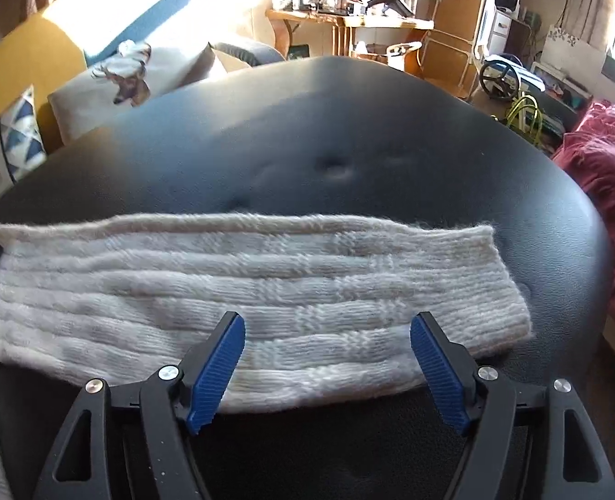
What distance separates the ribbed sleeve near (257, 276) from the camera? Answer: 6.0 inches.
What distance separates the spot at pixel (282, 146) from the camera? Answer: 9.2 inches.
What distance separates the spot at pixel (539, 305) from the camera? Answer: 5.2 inches.
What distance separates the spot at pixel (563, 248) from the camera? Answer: 6.2 inches.
